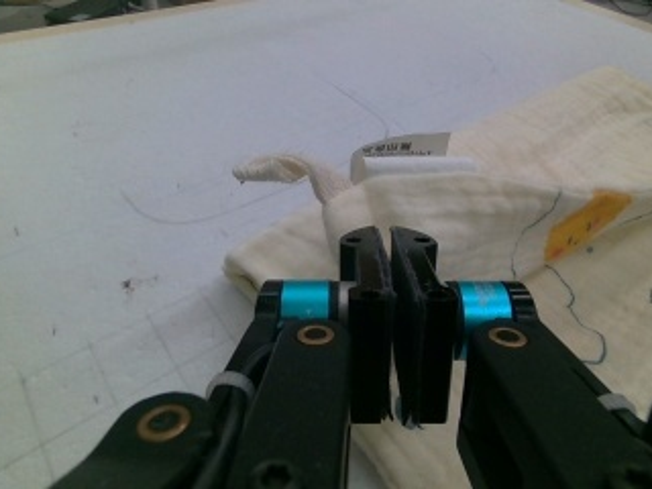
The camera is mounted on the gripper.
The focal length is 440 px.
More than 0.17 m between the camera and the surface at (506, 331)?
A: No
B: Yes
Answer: A
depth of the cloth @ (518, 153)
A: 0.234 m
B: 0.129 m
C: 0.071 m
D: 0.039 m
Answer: A
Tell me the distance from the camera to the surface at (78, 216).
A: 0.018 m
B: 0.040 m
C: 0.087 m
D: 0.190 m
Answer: D
